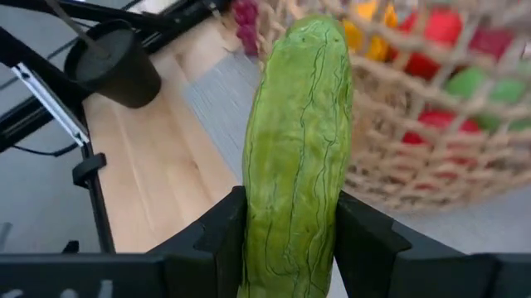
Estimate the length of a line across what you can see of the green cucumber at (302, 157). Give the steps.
Real size ≈ 3.6 cm
Edges: (243, 154), (347, 160)
Size in pixels = √((347 - 243)² + (160 - 154)²) = 104 px
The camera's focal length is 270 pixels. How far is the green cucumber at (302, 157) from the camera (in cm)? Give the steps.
Distance = focal length · real size / size in pixels = 270 · 3.6 / 104 = 9.3 cm
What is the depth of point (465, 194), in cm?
21.4
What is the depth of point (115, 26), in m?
0.423
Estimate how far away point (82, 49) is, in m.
0.411
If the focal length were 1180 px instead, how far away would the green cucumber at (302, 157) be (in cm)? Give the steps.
Distance = focal length · real size / size in pixels = 1180 · 3.6 / 104 = 40.8 cm
